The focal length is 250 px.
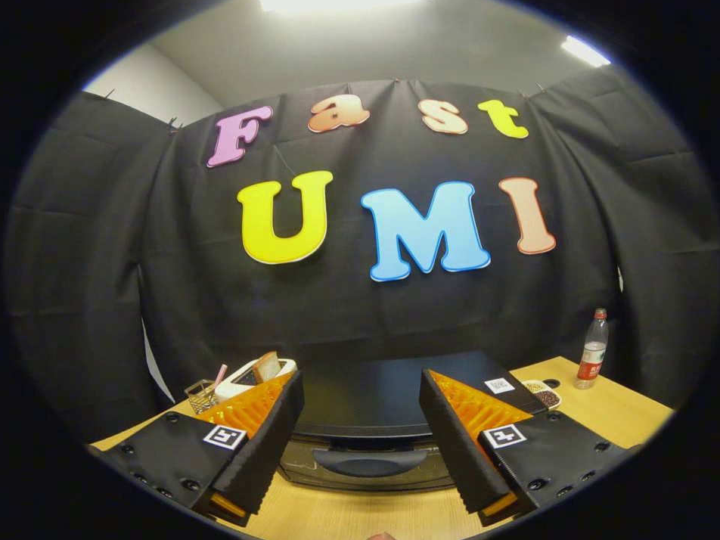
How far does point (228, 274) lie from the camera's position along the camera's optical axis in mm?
699

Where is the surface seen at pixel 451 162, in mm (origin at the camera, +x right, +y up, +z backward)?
(297, 409, -711)

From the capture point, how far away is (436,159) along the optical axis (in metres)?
0.72

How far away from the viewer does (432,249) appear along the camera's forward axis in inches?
26.17

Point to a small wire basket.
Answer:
(201, 395)

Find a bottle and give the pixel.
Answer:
(593, 358)

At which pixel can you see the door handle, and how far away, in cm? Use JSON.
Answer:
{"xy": [369, 460], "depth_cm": 15.5}

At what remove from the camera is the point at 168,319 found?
686 millimetres

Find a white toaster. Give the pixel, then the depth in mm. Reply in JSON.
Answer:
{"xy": [254, 377], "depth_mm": 412}

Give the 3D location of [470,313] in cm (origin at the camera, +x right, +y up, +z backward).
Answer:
(30.9, -13.8, -63.5)

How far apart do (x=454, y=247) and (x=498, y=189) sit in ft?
0.99

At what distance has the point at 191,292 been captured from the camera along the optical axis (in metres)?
0.70

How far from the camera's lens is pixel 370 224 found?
69.2 cm

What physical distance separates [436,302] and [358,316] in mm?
216

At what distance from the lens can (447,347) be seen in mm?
626

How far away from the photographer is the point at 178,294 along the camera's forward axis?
2.292ft

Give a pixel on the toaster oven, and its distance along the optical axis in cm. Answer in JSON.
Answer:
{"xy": [368, 421], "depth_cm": 21.7}

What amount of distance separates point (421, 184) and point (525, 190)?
0.38 m

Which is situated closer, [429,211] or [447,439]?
[447,439]

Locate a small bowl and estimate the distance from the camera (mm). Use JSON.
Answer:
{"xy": [541, 392], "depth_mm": 356}

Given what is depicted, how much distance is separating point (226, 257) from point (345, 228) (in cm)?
39.1

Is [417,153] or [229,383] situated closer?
[229,383]

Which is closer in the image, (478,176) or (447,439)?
(447,439)
